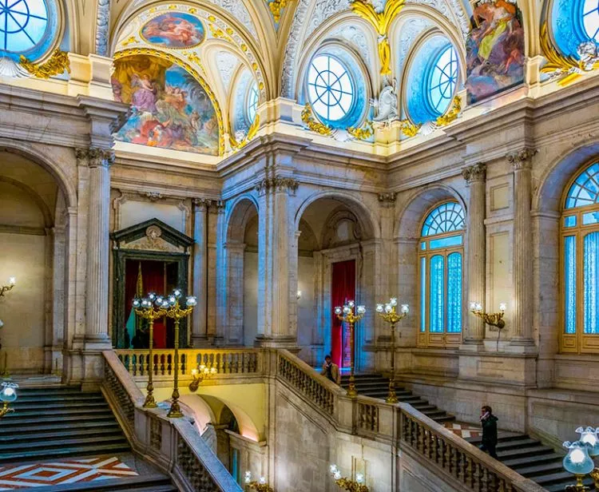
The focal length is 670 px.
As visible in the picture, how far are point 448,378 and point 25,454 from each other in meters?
11.2

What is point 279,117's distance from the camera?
19.7 meters

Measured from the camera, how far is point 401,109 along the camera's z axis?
69.7ft

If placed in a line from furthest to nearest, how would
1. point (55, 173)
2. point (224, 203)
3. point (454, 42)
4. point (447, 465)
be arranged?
point (224, 203) > point (454, 42) > point (55, 173) > point (447, 465)

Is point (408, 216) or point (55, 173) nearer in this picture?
point (55, 173)

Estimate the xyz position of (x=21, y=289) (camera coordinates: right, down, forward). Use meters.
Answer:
(-8.18, 1.28, 19.86)

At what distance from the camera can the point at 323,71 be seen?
838 inches

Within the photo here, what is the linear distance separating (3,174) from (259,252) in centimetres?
775

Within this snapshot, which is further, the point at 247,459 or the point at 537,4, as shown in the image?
the point at 247,459

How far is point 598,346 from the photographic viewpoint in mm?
15406

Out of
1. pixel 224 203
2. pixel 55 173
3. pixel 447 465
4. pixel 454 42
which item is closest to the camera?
pixel 447 465

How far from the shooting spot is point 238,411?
18.9 metres

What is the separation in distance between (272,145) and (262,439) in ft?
27.2

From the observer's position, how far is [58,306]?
19984mm

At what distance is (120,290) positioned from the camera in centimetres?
2075

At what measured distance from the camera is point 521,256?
1634cm

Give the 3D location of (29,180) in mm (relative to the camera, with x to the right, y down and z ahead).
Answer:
(-7921, -1907, 19750)

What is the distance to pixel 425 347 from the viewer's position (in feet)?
67.2

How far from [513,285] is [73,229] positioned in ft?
34.9

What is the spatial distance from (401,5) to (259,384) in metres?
11.5

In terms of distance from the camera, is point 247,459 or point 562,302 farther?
point 247,459

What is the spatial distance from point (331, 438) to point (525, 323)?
5.45 metres

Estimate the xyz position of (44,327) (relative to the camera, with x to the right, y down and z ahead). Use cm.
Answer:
(-757, 243, 2000)
